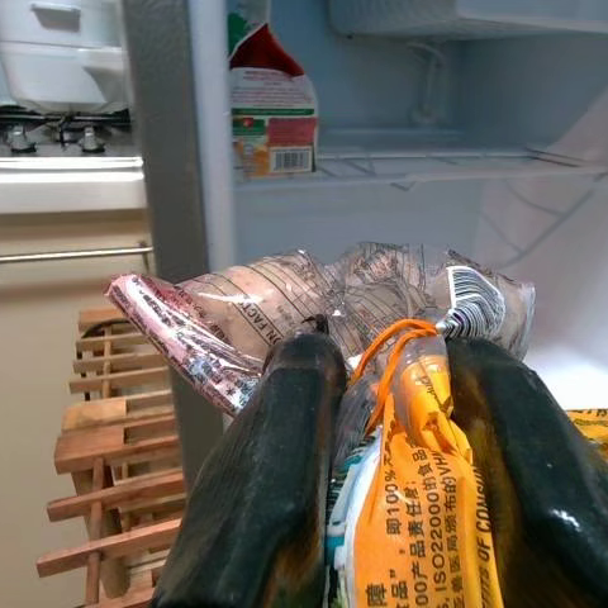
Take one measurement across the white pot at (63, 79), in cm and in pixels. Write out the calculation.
Actual span ≈ 9.3 cm
Endpoints: (63, 110), (65, 47)
Span in the image = √((65 - 63)² + (110 - 47)²) = 63 px
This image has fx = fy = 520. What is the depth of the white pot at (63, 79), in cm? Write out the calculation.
Distance = focal length × actual span / span in the image = 520 × 9.3 / 63 = 76.8 cm
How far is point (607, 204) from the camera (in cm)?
45.9
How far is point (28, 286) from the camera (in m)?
0.610
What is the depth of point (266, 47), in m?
0.335
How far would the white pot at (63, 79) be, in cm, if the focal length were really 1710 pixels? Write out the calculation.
Distance = focal length × actual span / span in the image = 1710 × 9.3 / 63 = 252.4 cm
